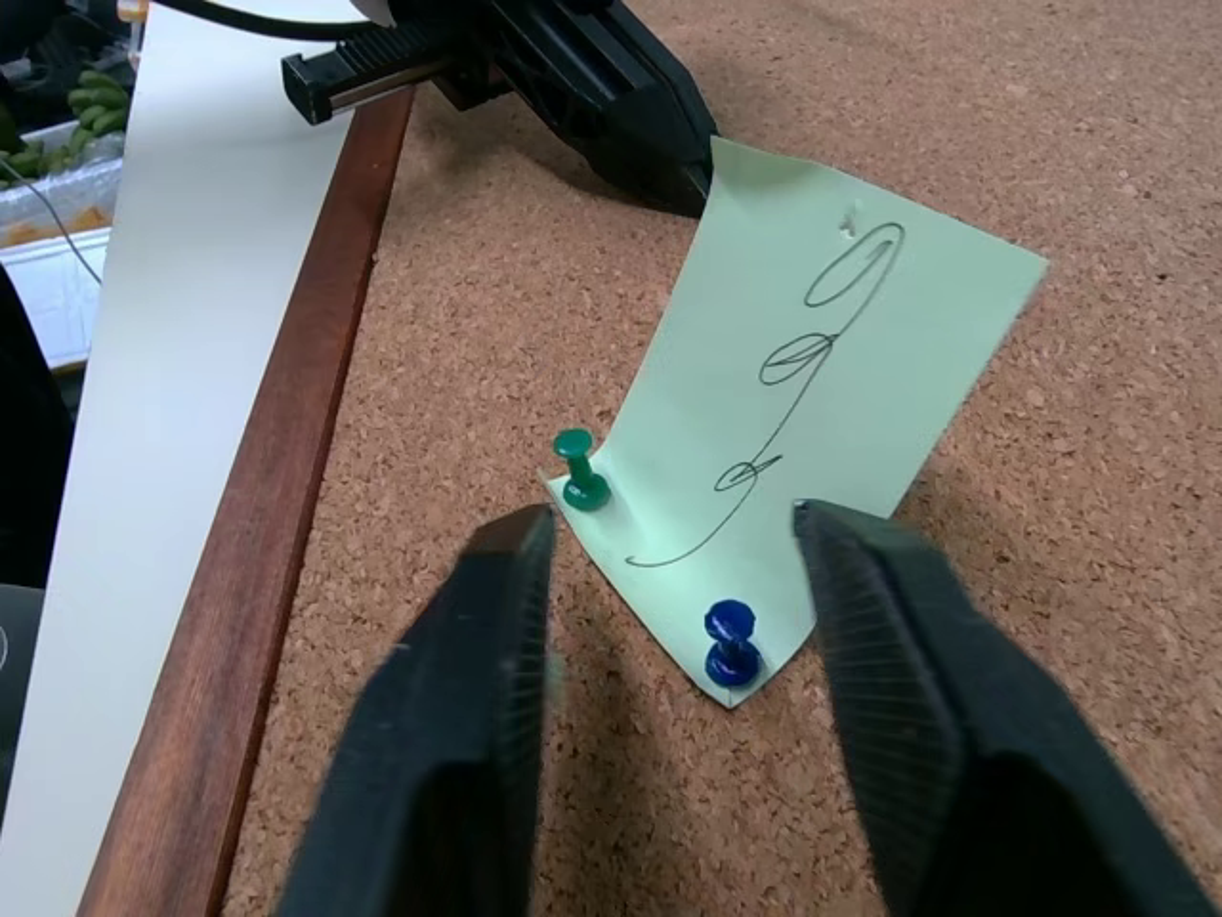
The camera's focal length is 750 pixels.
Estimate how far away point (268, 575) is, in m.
0.129
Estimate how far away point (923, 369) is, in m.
0.097
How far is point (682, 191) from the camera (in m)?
0.179
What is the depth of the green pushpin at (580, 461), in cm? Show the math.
Physical size ≈ 1.5 cm
Endpoints: (574, 429), (590, 510)
Size in pixels = √((590 − 574)² + (510 − 429)²) = 83 px
Distance from the camera = focal length × physical size ÷ size in pixels = 750 × 1.5 ÷ 83 = 13.6 cm
